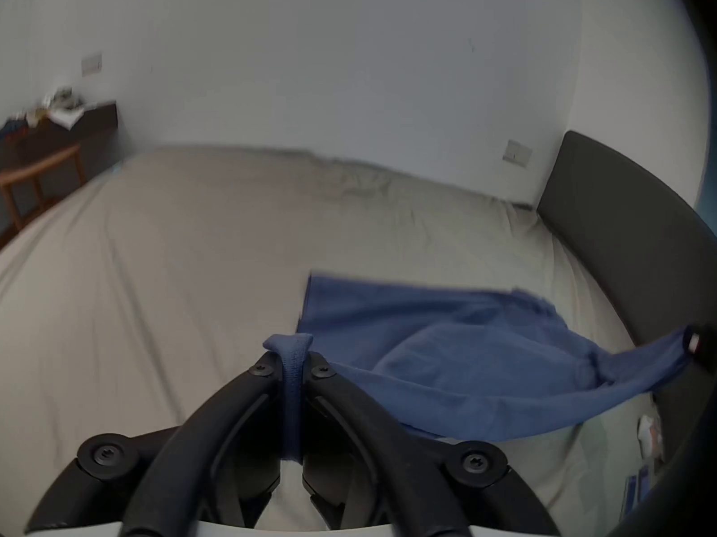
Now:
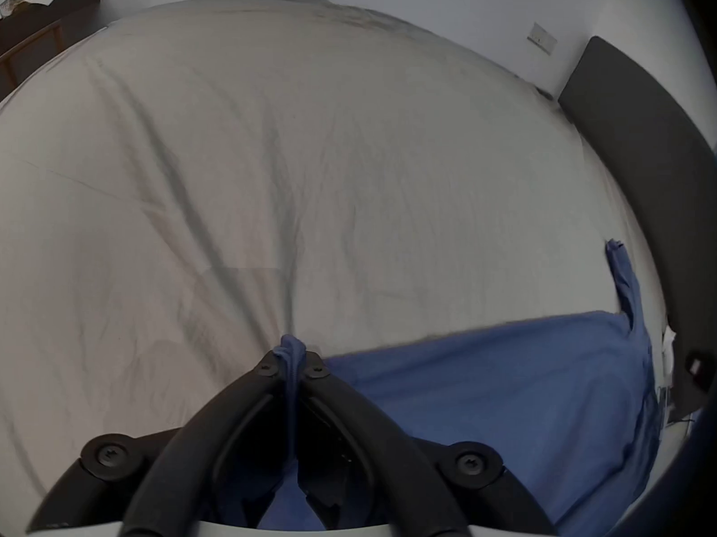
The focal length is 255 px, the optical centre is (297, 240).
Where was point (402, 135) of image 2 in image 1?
hidden
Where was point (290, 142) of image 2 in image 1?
hidden
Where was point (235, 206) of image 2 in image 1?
hidden
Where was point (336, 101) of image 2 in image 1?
hidden
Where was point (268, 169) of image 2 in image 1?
hidden
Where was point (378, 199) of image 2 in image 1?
hidden
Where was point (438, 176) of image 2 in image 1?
hidden
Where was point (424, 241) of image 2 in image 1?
hidden
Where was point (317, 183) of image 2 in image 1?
hidden
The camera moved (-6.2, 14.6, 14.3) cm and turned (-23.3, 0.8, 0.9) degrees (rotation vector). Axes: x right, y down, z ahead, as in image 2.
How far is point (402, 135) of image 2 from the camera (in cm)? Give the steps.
Match in image 1: hidden, so can't triangulate
Estimated depth ≈ 21.4 cm
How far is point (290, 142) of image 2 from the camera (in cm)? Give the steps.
Match in image 1: hidden, so can't triangulate
Estimated depth ≈ 18.7 cm
